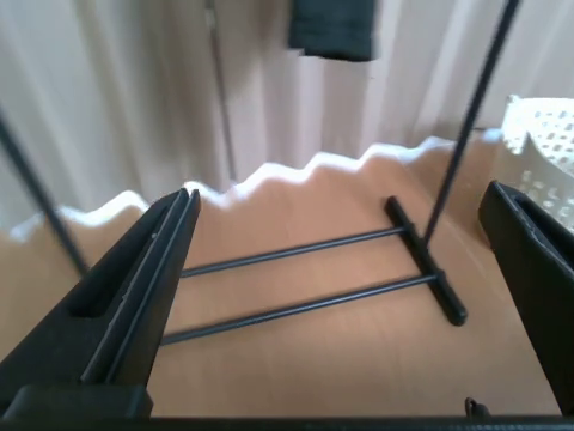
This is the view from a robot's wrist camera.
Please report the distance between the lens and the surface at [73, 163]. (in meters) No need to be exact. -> 0.98 m.
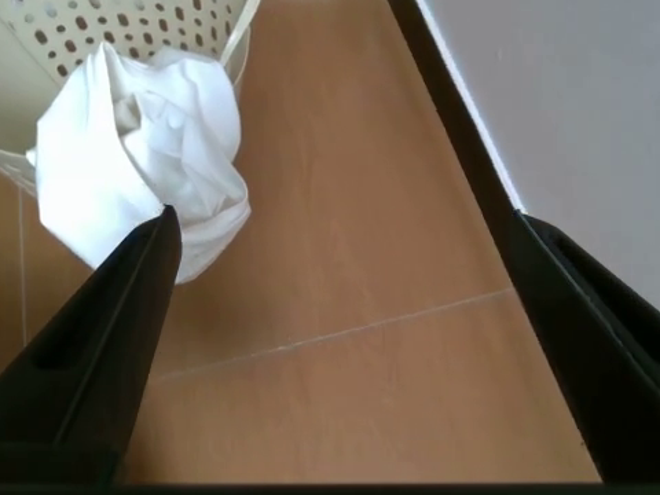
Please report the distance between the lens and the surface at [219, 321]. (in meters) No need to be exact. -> 0.71 m.
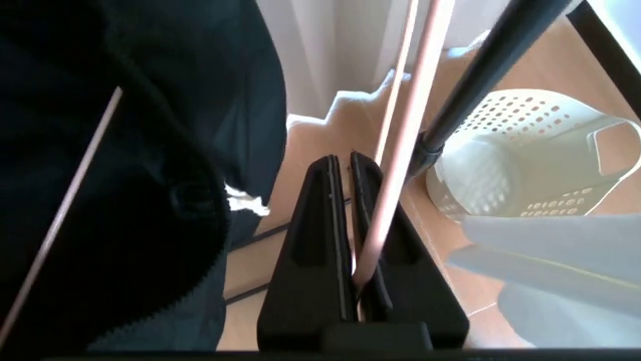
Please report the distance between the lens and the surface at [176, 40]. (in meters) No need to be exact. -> 0.22 m.
